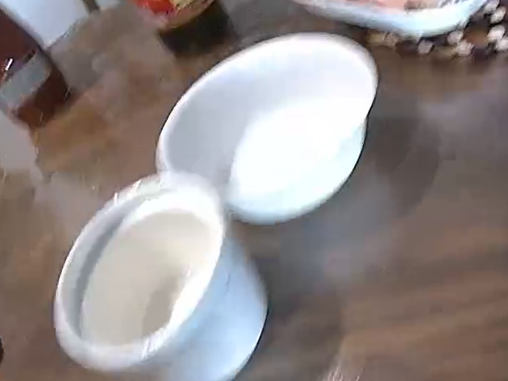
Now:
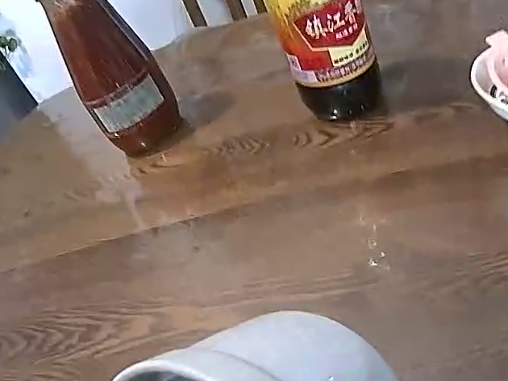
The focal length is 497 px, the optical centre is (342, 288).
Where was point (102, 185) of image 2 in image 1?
[9, 158]
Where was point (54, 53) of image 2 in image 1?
out of view
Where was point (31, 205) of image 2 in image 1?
out of view
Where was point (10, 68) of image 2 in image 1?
out of view
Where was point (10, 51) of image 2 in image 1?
out of view
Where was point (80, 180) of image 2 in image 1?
out of view
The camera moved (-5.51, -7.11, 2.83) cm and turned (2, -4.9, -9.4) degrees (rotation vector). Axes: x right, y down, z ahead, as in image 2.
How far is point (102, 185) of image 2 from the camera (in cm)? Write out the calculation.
Match in image 1: (9, 158)
Lens distortion: too large to triangulate
Depth by eye ≈ 40.0 cm
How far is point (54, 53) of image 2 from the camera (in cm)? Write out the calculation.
Match in image 1: out of view, so can't triangulate
Depth by eye ≈ 112.2 cm
